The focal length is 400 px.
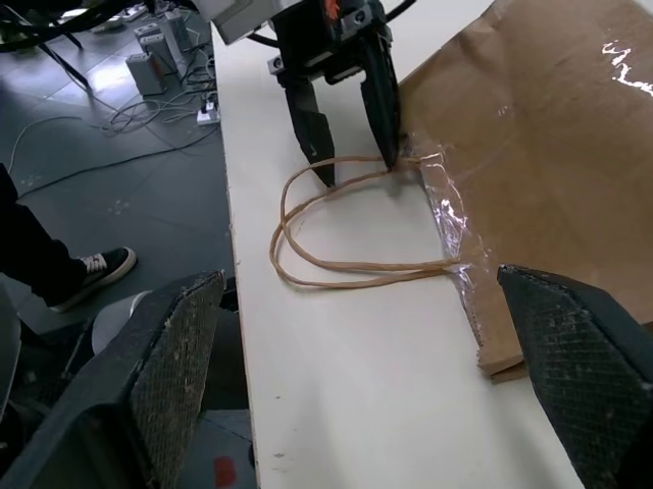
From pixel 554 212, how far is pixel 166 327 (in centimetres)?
16.7

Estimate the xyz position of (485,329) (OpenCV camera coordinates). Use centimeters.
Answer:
(7.4, 3.8, 18.4)

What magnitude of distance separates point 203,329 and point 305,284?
0.431 ft

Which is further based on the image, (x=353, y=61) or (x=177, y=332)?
(x=353, y=61)

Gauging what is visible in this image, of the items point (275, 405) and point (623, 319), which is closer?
point (623, 319)

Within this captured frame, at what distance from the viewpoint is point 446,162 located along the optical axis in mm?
240

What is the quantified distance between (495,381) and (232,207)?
184 mm

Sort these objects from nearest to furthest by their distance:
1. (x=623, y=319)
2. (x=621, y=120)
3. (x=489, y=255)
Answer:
(x=623, y=319) → (x=621, y=120) → (x=489, y=255)

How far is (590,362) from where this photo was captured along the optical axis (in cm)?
6.8

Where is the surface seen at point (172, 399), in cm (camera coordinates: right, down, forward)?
(-2.6, 2.7, 7.0)

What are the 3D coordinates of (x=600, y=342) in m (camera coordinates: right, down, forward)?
(0.046, 0.016, 0.066)

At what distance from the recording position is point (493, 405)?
16.7cm

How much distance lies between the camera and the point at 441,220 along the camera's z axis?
0.748 feet

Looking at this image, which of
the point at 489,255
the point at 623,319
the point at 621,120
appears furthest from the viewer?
the point at 489,255

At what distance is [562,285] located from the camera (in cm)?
8.0

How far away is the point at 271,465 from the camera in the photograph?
168mm

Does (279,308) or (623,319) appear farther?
(279,308)

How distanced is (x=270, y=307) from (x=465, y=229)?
113mm

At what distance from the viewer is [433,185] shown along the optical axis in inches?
9.48

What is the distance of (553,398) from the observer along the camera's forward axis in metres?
0.079

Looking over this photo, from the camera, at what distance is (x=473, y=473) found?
15.2cm

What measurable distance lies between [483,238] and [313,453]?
0.433 ft

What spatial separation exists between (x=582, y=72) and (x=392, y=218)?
0.114 m
